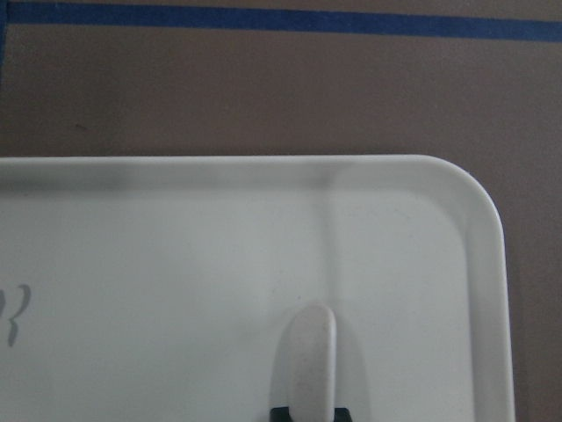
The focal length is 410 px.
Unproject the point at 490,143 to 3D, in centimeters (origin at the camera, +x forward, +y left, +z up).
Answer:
(17.5, -9.0, 3.0)

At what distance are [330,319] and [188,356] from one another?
5.8cm

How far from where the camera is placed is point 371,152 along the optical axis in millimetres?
173

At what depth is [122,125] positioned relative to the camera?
171mm

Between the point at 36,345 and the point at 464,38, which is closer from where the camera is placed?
the point at 36,345

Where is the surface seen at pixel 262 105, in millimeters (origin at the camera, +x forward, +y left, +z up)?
(174, 8, 46)

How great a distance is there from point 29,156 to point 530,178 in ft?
0.692

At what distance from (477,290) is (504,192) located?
43 millimetres

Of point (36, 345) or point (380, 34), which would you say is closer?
point (36, 345)

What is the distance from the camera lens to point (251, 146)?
0.172 metres

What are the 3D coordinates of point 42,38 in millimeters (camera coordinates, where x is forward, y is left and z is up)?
(175, 103, 75)

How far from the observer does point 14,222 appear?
0.163 m

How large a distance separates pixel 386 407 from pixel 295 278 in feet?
0.200

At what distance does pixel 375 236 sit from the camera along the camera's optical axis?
0.547 feet

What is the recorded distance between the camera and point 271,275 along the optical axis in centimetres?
16.4

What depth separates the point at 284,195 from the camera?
0.550ft

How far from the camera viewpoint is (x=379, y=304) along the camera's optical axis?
16.4cm

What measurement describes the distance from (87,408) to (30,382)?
0.024m

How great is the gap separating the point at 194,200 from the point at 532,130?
0.148 meters

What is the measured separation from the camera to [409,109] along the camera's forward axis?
0.176m
